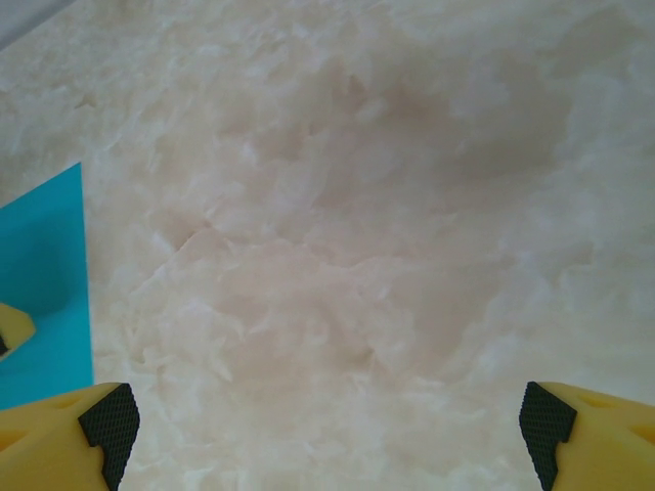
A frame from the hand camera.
Sideways move to line up with the teal paper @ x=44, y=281, please. In cm, please. Just the number. Count right as positive.
Answer:
-22.4
Please report the distance between the lens and the teal paper. In cm, please. Just the number.
Answer:
31.6
